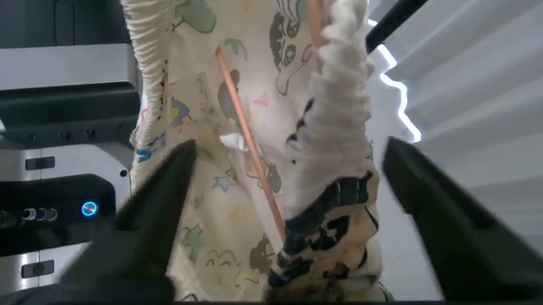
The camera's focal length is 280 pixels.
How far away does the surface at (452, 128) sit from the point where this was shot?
118.8 centimetres
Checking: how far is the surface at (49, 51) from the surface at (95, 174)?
14.9 centimetres
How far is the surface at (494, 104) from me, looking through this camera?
100.7 centimetres
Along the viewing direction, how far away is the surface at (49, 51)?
30.3 centimetres
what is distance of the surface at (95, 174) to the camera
29.1 centimetres
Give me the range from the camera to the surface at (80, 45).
31.0 centimetres
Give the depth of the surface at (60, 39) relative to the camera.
30.8 centimetres
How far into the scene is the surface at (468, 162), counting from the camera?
113.4 centimetres
